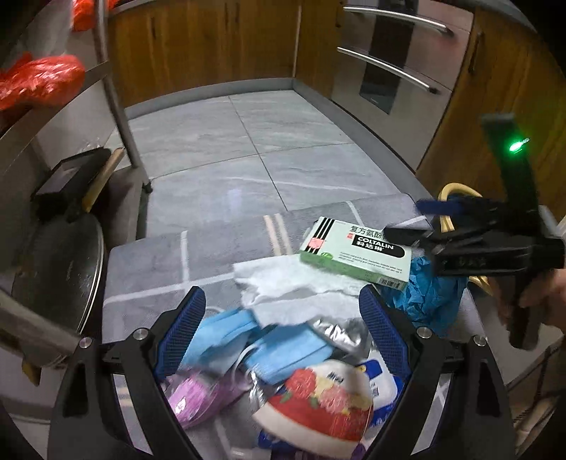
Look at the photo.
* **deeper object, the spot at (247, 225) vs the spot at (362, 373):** the spot at (247, 225)
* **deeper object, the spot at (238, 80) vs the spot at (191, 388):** the spot at (238, 80)
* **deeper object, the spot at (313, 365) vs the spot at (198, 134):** the spot at (198, 134)
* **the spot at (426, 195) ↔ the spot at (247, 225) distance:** 61.0 cm
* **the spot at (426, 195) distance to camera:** 58.6 cm
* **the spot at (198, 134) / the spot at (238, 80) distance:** 58.0 cm
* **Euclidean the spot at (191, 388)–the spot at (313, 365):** 10.8 cm
